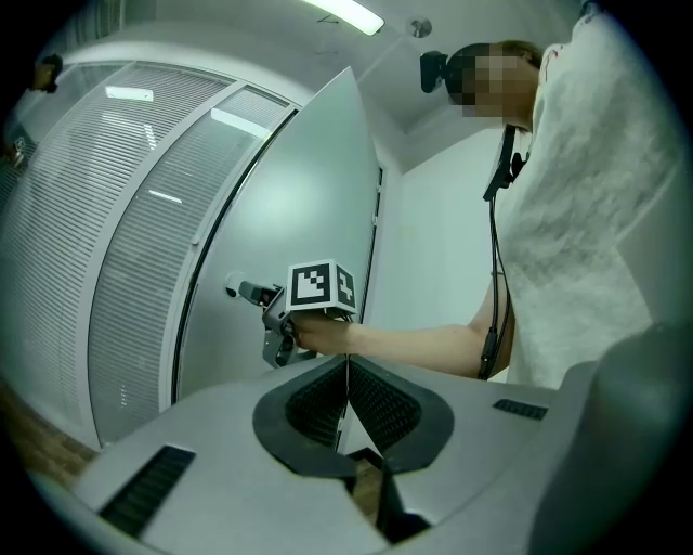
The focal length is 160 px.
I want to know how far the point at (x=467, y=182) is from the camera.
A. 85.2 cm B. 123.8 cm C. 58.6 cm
A
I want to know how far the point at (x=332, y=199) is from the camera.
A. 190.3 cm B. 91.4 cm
B
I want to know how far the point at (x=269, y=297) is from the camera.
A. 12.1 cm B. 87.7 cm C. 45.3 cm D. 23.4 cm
D
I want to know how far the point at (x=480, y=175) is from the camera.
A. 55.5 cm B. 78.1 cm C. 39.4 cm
B
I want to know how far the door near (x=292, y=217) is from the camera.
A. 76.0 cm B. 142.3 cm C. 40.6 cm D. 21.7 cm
A
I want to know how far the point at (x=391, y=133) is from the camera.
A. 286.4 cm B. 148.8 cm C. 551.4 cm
B
